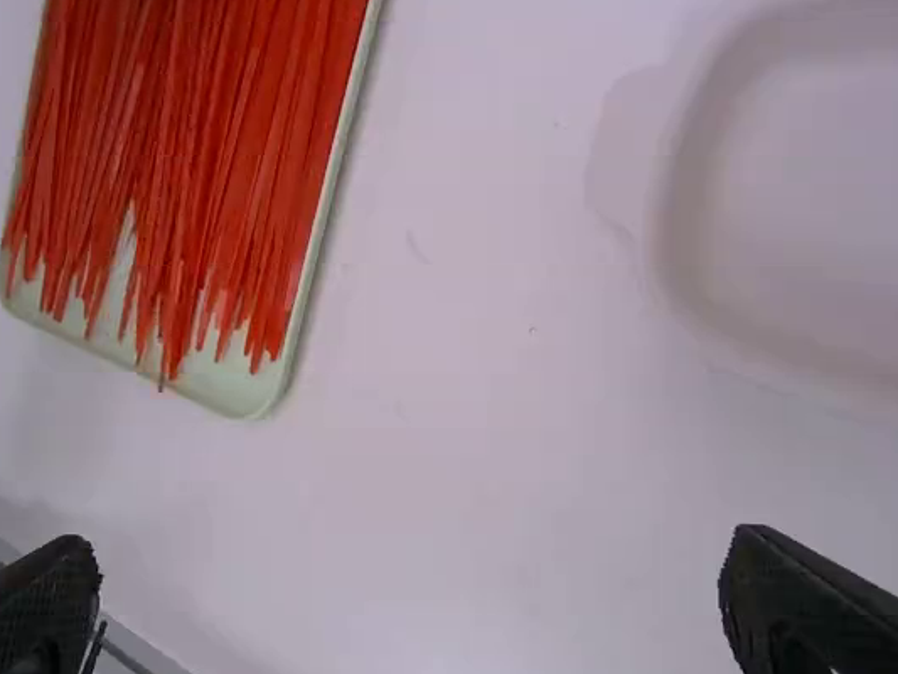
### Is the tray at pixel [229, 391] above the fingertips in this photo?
yes

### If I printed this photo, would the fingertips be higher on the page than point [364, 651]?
yes

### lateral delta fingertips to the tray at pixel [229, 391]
left 0.106 m

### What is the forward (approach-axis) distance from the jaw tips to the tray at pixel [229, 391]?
0.260 m

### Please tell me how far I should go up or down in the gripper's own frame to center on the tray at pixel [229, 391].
down 0.130 m

